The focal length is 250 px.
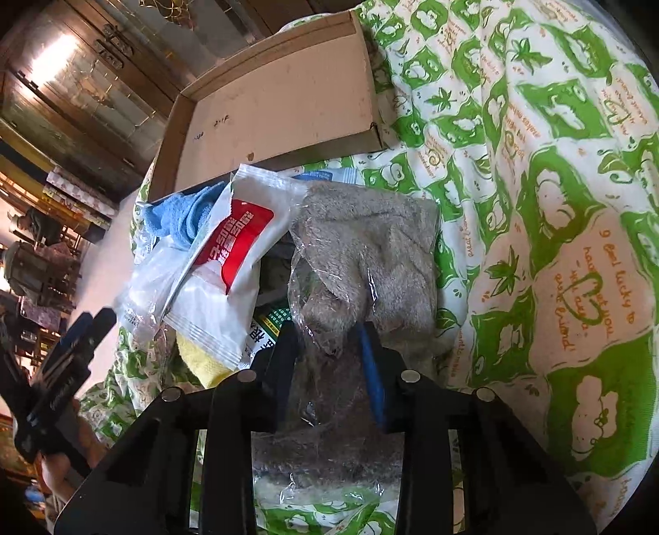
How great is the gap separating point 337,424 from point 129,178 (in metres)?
2.329

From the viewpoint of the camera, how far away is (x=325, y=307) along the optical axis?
0.117 meters

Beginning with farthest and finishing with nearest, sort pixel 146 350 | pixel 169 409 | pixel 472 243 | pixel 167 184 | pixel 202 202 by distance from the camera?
pixel 167 184 > pixel 146 350 > pixel 202 202 > pixel 472 243 > pixel 169 409

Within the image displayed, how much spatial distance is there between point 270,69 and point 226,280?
0.989 ft

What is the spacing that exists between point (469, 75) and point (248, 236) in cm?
19.5

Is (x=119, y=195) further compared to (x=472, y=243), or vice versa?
(x=119, y=195)

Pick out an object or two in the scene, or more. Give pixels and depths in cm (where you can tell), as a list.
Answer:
- white-and-red packet [231,264]: 13.9 cm
- yellow cloth [202,362]: 15.0 cm
- green-and-white quilt [556,185]
- clear plastic bag [363,255]

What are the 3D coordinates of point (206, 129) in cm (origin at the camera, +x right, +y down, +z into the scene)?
(-17.2, -19.9, 29.0)

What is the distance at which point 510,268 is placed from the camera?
102 mm

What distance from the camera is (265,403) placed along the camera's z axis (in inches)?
2.72

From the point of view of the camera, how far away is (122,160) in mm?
1320

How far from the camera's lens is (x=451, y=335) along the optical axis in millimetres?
137

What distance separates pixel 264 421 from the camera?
6.4 cm

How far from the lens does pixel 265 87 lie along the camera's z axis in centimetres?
25.3

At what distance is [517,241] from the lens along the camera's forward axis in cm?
9.7

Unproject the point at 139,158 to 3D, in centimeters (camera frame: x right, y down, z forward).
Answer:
(-136.7, -80.9, 133.4)

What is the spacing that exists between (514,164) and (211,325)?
0.188 meters

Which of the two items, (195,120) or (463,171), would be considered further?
(195,120)
